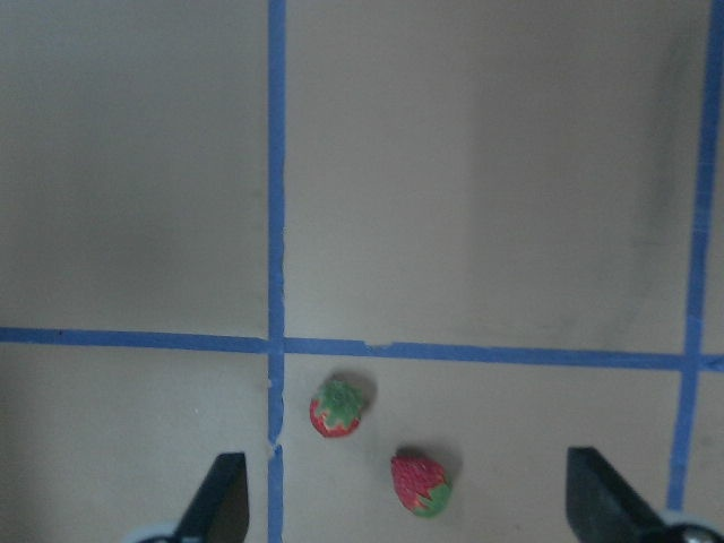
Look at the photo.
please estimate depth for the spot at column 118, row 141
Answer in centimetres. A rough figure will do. 31
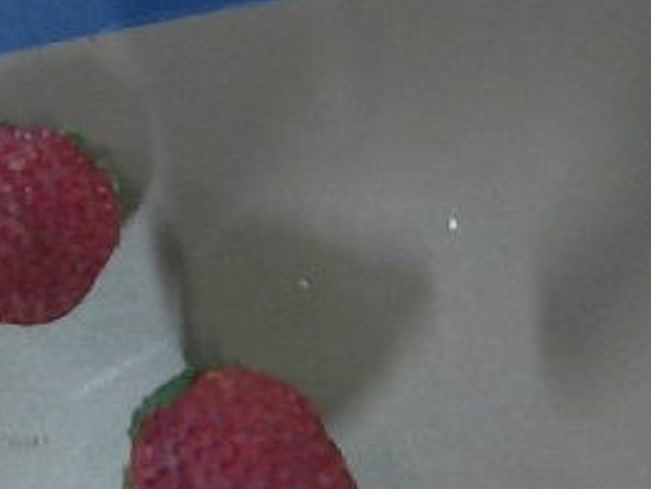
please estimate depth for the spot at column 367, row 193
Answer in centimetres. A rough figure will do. 18
